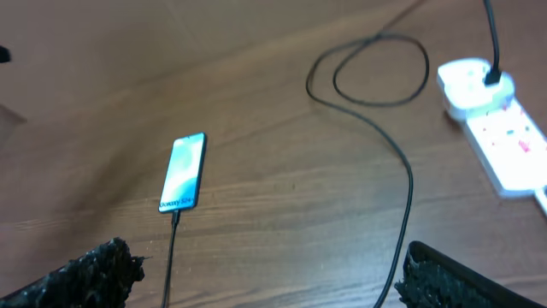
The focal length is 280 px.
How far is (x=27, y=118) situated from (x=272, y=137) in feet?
2.976

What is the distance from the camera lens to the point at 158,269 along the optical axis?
42.9 centimetres

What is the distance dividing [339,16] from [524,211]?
0.494m

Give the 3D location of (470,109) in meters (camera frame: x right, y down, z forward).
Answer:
(0.245, -0.052, 0.337)

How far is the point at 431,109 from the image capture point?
0.406 m

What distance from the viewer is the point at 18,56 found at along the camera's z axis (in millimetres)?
714

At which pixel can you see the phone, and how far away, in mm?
(184, 171), 511 mm

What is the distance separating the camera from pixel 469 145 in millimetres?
359

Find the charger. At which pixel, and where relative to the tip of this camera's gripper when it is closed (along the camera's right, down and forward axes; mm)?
(410, 188), offset (180, 11, 260)

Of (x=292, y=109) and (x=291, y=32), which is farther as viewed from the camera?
(x=291, y=32)

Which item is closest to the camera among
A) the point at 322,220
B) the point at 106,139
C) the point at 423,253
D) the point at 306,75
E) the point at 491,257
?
the point at 423,253

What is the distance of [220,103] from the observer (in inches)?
23.48

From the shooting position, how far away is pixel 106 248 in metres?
0.080

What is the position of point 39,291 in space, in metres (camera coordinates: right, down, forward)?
(-0.049, 0.029, 0.058)

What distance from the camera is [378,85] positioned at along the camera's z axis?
18.40 inches

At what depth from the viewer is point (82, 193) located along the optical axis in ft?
1.985

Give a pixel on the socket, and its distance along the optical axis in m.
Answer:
(504, 128), 0.330 m

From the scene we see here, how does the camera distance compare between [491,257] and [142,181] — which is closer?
[491,257]

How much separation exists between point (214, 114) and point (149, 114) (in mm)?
204

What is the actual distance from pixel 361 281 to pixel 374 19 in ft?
1.625
